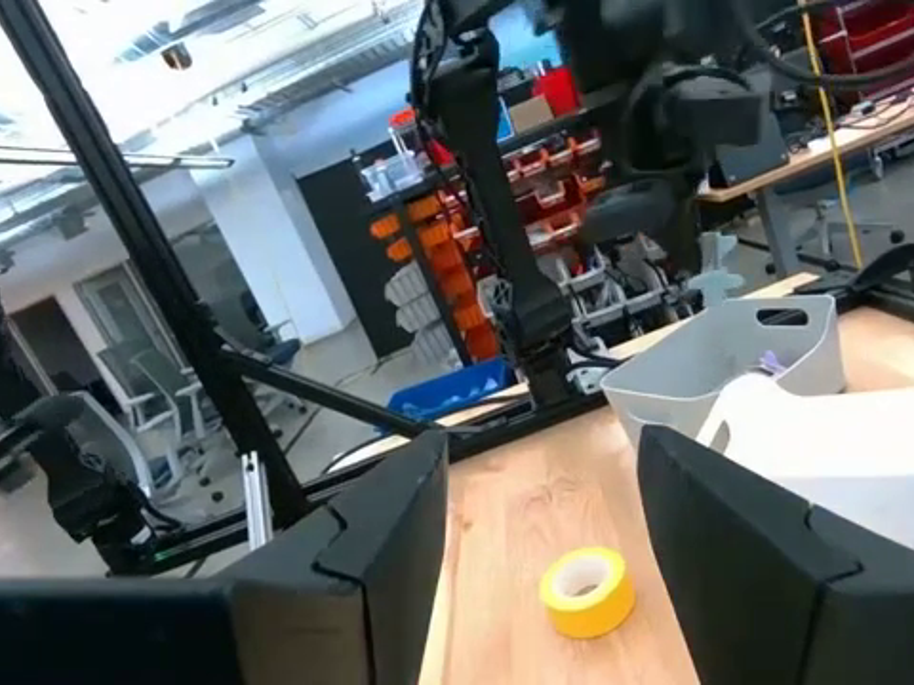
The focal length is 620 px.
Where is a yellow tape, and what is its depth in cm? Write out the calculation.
Position in the image: (587, 596)
Endpoints: (545, 606), (629, 580)
Apparent size = sqrt((629 - 545)^2 + (606 - 580)^2) = 88 px
True size: about 5.9 cm
Distance from the camera = focal length * true size / apparent size = 620 * 5.9 / 88 = 41.6 cm
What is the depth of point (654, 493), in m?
0.098
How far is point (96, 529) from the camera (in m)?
0.780
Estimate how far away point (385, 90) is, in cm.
506.5
